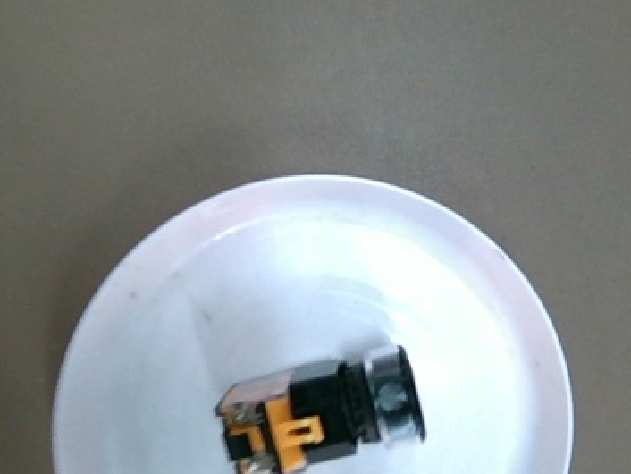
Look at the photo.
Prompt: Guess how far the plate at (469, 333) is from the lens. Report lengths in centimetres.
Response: Roughly 25.7 centimetres from the viewpoint.

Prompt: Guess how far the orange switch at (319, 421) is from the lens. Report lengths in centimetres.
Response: Roughly 22.3 centimetres from the viewpoint.

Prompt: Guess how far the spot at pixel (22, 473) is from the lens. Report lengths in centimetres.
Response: Roughly 25.6 centimetres from the viewpoint.

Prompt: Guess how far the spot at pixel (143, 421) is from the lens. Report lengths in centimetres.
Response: Roughly 25.4 centimetres from the viewpoint.

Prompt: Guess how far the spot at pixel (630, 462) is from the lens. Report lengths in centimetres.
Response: Roughly 27.0 centimetres from the viewpoint.

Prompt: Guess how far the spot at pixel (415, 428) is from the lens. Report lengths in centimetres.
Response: Roughly 22.5 centimetres from the viewpoint.

